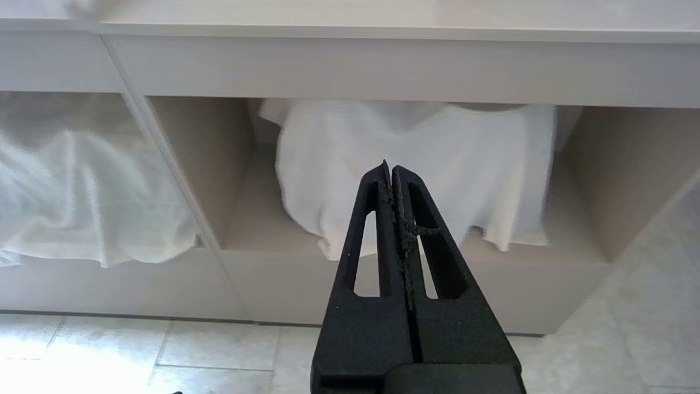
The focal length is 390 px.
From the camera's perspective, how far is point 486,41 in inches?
17.28

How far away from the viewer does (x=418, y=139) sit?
679mm

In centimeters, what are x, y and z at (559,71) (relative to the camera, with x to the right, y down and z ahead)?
(25.2, -15.1, 46.3)

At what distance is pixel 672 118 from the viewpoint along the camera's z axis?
62.2cm

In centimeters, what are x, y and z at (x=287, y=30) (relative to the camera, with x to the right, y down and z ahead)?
(-7.0, -18.7, 44.3)

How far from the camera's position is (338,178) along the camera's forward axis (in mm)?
748

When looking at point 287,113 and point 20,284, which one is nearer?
point 287,113

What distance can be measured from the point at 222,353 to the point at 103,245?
1.468ft

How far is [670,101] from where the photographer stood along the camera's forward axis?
48.8 cm

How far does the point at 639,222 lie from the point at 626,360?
22.23 inches

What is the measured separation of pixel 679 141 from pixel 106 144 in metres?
1.00

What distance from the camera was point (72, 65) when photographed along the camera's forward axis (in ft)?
1.66

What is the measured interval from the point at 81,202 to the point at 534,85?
0.86m

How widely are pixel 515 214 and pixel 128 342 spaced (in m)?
1.07

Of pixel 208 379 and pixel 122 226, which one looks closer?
pixel 122 226

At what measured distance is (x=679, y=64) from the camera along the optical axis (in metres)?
0.45

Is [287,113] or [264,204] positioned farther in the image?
[264,204]

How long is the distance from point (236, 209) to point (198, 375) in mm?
498

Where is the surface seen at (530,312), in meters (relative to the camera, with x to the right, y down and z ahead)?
(0.453, 0.288, 0.963)

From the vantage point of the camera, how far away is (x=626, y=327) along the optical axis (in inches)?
42.90

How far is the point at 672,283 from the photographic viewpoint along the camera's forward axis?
45.96 inches
